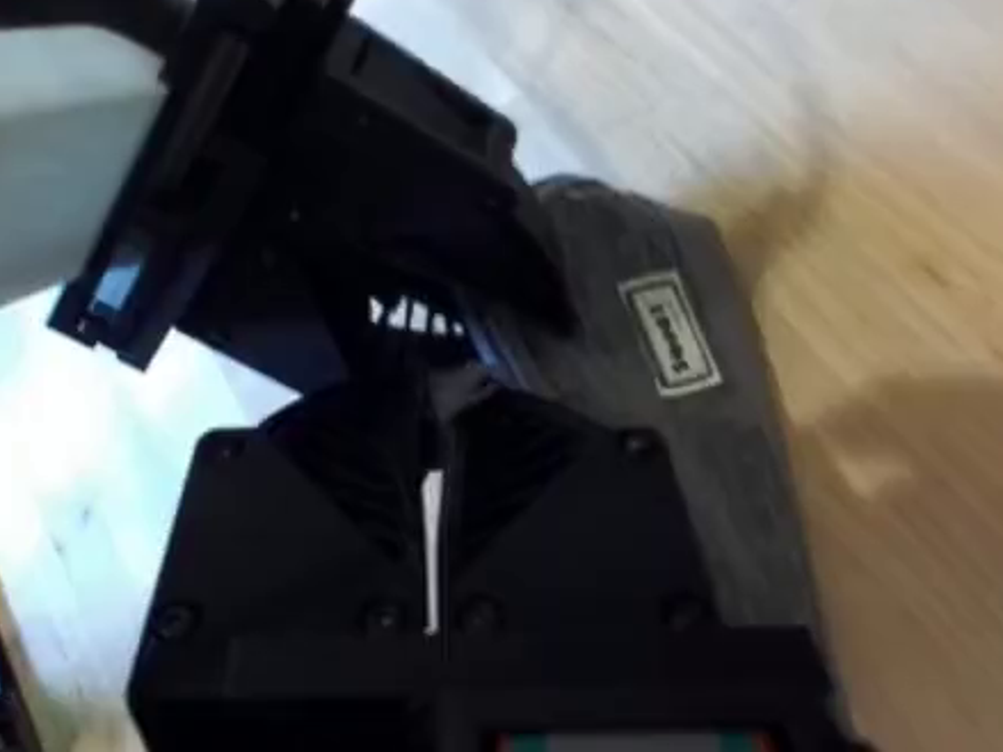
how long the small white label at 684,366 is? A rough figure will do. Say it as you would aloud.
thirty-five millimetres

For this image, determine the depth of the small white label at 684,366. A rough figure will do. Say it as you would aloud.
two hundred thirty-seven millimetres

